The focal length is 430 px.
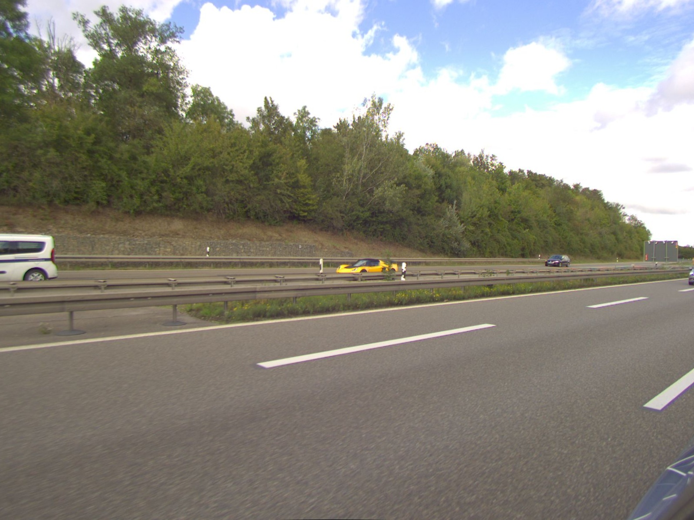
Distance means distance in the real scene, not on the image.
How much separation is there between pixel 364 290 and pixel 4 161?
22.7 meters

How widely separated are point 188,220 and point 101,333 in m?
22.7

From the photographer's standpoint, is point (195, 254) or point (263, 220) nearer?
point (195, 254)

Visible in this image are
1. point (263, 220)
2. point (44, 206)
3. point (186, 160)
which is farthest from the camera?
point (263, 220)

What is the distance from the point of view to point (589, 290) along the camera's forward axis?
20339mm

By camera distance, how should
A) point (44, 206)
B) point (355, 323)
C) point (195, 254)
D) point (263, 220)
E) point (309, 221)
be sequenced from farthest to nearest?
point (309, 221)
point (263, 220)
point (195, 254)
point (44, 206)
point (355, 323)

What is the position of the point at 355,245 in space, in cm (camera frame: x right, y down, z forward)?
(74, -127, 3911)

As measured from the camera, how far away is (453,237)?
163ft

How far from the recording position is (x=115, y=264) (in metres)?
24.3

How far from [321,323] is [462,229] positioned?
4271 cm

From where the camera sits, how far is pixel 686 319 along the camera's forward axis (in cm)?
1097

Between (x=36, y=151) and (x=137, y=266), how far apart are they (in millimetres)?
8253

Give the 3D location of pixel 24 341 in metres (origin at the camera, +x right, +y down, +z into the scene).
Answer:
(-5.52, 1.34, 7.22)

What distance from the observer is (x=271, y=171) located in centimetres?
3512

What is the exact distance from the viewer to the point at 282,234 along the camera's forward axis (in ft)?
110

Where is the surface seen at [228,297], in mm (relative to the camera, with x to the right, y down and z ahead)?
(-2731, 840, 9886)

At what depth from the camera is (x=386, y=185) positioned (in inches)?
1557

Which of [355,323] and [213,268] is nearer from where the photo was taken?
[355,323]

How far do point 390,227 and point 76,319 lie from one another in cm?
3641

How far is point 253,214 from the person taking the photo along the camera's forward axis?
33.0m

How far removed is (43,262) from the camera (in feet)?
50.2

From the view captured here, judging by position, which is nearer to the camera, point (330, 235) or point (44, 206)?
point (44, 206)

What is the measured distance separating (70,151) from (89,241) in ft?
18.8
